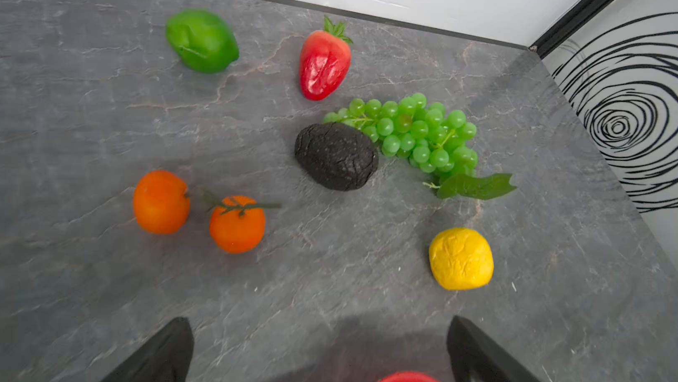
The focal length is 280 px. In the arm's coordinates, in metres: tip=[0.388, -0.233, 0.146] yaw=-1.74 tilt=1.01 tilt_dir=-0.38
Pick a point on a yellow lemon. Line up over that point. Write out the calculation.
Yellow lemon: at (461, 257)
Going straight down, the gripper lands at: (259, 336)
Gap right in the picture ≈ 0.166 m
Gap up in the picture ≈ 0.056 m
Picture right, in the arm's axes = (cos(yaw), sin(yaw)) = (cos(-1.74), sin(-1.74)) = (-0.168, -0.986)
Picture up, in the arm's axes = (-sin(yaw), cos(yaw)) = (0.986, -0.168)
Move = gap right · picture right + gap up · picture up = 0.166 · (-0.168, -0.986) + 0.056 · (0.986, -0.168) = (0.027, -0.173) m
Goal = tip + move = (0.388, -0.233) + (0.027, -0.173) = (0.415, -0.406) m
Length of the move = √(0.027² + (-0.173)²) = 0.175 m
Already lined up (within 0.02 m)? 0.175 ≥ 0.02, so no
